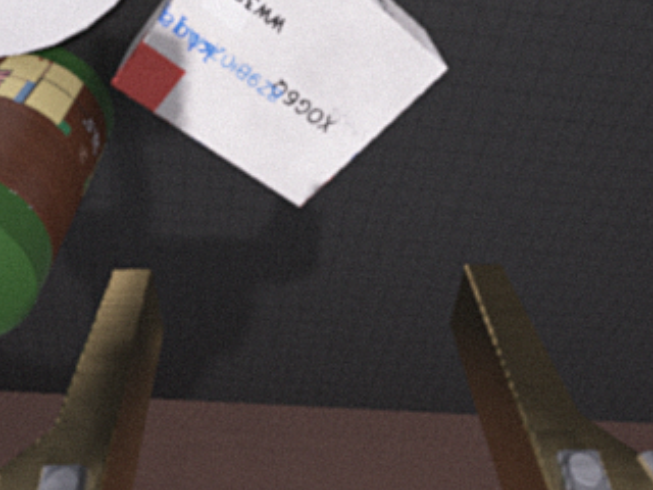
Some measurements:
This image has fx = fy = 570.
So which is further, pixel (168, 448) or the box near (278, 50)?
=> The more distant is pixel (168, 448).
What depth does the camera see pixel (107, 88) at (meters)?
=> It's 0.261 m away.
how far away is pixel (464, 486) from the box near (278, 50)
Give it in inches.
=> 23.5 in
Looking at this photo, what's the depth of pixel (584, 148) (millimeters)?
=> Estimated at 309 mm.
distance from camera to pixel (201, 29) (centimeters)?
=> It's about 20.2 cm away.
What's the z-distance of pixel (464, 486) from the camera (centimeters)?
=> Looks like 67.6 cm.
